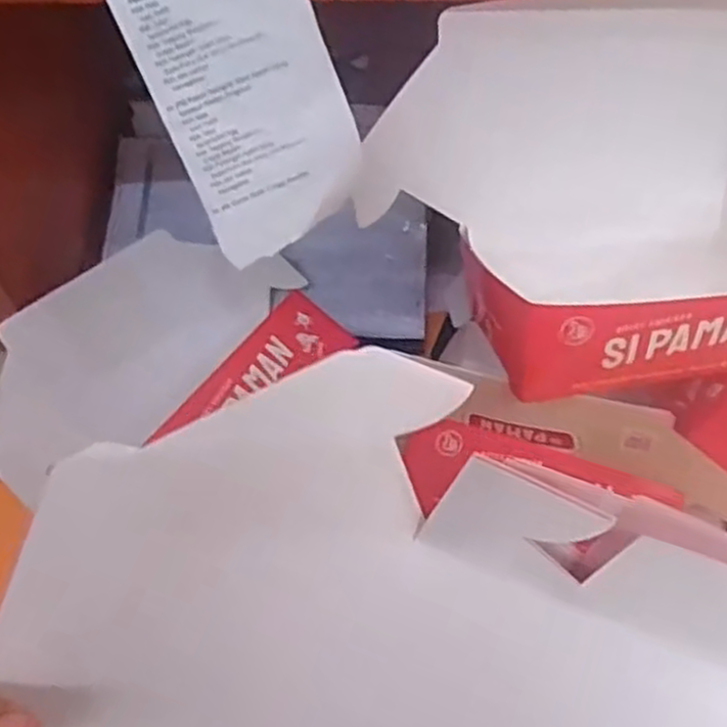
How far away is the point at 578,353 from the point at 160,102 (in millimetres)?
232

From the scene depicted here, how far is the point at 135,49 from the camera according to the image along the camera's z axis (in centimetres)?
34.4

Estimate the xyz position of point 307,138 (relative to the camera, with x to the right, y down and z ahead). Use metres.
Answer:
(-0.025, -0.102, 0.364)

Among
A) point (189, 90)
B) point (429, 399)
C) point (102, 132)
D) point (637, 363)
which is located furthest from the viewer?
point (102, 132)

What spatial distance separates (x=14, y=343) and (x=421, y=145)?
0.330 m

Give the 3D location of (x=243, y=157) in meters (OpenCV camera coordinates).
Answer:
(-0.053, -0.092, 0.360)

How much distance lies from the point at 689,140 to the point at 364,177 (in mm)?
198

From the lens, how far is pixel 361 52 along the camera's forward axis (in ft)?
2.546

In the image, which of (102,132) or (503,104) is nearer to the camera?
(503,104)

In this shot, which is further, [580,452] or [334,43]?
[334,43]

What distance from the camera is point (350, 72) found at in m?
0.782

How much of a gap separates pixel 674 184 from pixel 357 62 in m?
0.399

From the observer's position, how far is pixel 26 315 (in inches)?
23.11

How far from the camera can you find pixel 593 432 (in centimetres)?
46.5

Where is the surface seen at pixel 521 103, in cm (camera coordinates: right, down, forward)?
(9.1, -14.9, 45.2)

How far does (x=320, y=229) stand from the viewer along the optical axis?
0.727 metres

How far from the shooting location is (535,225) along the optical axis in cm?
50.2

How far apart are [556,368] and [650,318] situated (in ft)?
0.176

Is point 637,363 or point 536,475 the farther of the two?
point 637,363

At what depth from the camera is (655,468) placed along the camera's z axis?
466mm

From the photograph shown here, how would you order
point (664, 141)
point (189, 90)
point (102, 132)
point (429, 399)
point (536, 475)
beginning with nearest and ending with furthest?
1. point (536, 475)
2. point (429, 399)
3. point (189, 90)
4. point (664, 141)
5. point (102, 132)

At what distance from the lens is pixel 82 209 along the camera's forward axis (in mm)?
714

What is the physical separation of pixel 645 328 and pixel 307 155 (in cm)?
18.9
